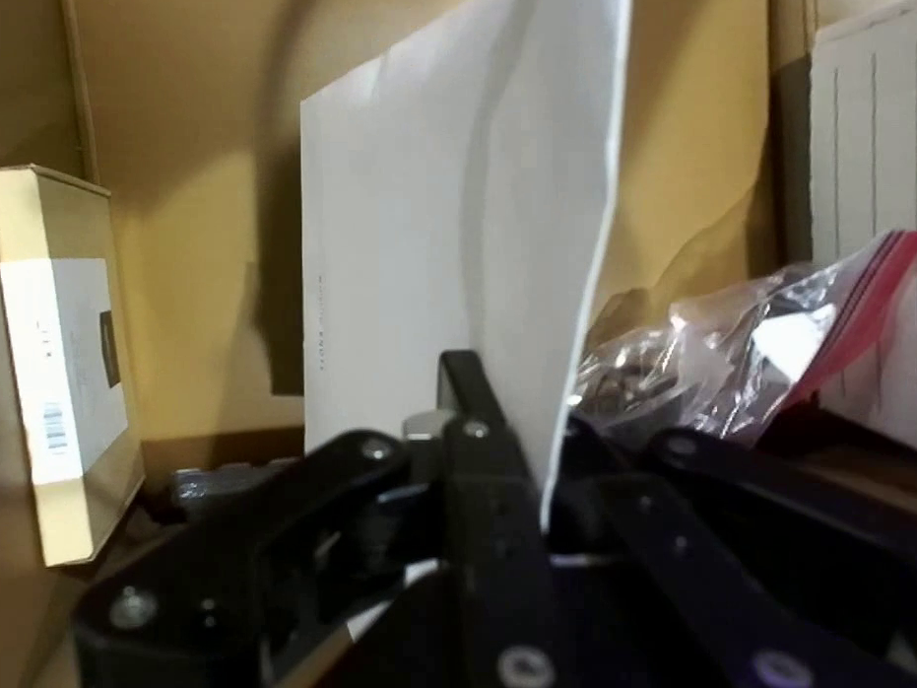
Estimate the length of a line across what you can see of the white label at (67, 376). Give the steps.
Physical size ≈ 12.1 cm
Endpoints: (51, 260), (81, 474)
Apparent size = sqrt((81 - 51)^2 + (474 - 260)^2) = 216 px
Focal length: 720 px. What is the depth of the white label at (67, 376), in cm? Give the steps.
Depth = focal length * physical size / apparent size = 720 * 12.1 / 216 = 40.3 cm
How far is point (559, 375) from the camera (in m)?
0.13
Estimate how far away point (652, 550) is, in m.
0.09
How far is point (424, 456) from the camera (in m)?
0.13
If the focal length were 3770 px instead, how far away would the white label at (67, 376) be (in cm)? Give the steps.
Depth = focal length * physical size / apparent size = 3770 * 12.1 / 216 = 211.2 cm
